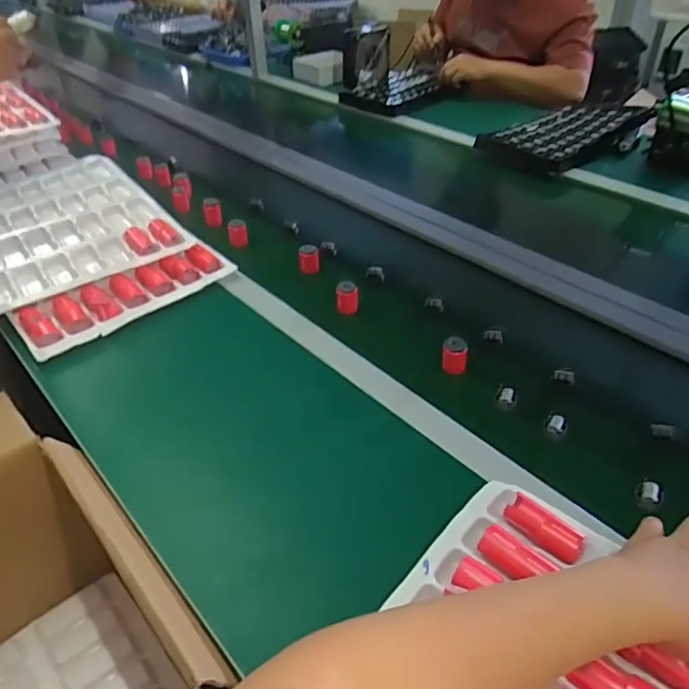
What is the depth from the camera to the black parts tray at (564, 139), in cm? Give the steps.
Opposite edges: (492, 158), (655, 108)
Actual size across the view ≈ 39.9 cm
Size in the image = √((655 − 492)² + (158 − 108)²) = 170 px
Focal length ≈ 570 px
Distance from the camera = focal length × actual size / size in the image = 570 × 39.9 / 170 = 133.8 cm
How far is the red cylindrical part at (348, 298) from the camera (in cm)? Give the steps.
Opposite edges: (346, 280), (347, 315)
Actual size across the view ≈ 5.3 cm
Size in the image = √((347 − 346)² + (315 − 280)²) = 35 px
Distance from the camera = focal length × actual size / size in the image = 570 × 5.3 / 35 = 86.3 cm
